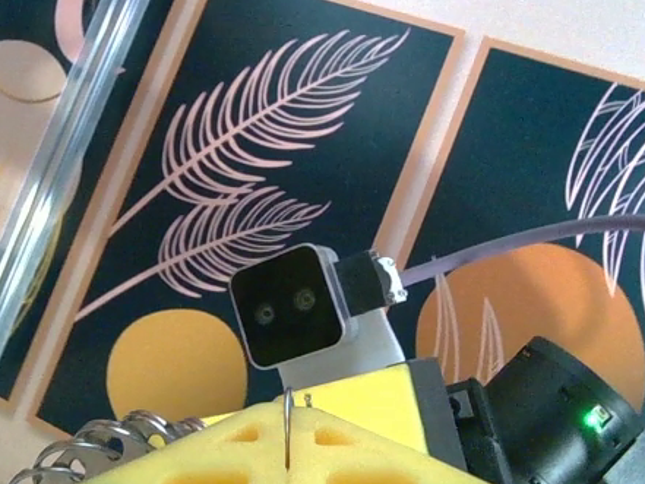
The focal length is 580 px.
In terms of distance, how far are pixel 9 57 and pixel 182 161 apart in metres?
0.222

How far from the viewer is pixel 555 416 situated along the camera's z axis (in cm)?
24.8

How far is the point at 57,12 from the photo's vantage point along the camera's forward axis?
0.639m

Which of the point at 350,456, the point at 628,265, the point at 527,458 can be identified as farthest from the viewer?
the point at 628,265

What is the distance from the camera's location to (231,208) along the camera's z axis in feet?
2.262

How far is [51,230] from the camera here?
71.7cm

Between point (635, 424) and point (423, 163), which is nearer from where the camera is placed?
point (635, 424)

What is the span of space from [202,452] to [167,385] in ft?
2.120

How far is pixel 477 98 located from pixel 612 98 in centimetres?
13.8

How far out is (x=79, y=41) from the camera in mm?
693

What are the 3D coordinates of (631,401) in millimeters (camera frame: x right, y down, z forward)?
(311, 161, 613)

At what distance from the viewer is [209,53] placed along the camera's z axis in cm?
70.9

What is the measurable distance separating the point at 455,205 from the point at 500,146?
0.081m

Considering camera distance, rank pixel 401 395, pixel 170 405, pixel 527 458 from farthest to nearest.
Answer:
pixel 170 405 → pixel 527 458 → pixel 401 395

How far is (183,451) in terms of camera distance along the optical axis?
2.93 inches

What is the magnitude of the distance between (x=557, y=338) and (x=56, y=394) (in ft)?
1.927

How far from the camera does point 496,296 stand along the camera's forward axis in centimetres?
64.0

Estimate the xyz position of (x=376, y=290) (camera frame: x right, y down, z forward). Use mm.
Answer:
(21, 19, 230)

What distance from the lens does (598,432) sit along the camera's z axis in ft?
0.810

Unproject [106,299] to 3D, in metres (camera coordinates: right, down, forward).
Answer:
(-0.269, 0.071, 0.701)

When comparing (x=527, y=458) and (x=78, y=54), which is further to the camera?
(x=78, y=54)

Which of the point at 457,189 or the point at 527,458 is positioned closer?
the point at 527,458

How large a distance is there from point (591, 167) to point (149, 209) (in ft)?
1.661
